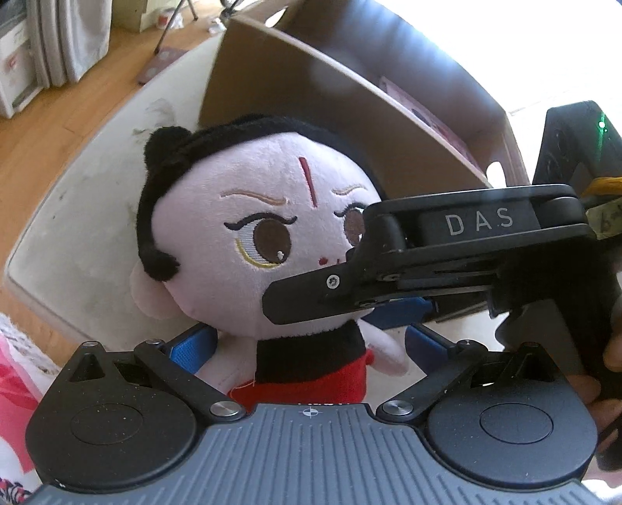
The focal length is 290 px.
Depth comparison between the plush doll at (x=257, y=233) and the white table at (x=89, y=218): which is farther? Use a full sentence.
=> Comparing the white table at (x=89, y=218) and the plush doll at (x=257, y=233), the more distant object is the white table.
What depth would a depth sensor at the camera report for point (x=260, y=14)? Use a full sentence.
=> Looking through the camera, point (x=260, y=14) is about 16.0 centimetres away.
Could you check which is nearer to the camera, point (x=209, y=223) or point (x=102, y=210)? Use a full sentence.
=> Out of point (x=209, y=223) and point (x=102, y=210), closest to the camera is point (x=209, y=223).
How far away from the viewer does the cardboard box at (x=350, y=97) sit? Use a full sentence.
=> Relative to the camera, the cardboard box at (x=350, y=97) sits at a depth of 18.4 centimetres.
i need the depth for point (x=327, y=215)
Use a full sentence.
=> The depth of point (x=327, y=215) is 13.1 centimetres.
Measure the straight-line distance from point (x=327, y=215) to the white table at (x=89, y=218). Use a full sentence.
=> Point (x=327, y=215) and the white table at (x=89, y=218) are 17.1 centimetres apart.
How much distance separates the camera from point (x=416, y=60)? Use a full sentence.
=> The depth at point (x=416, y=60) is 34.5 centimetres.
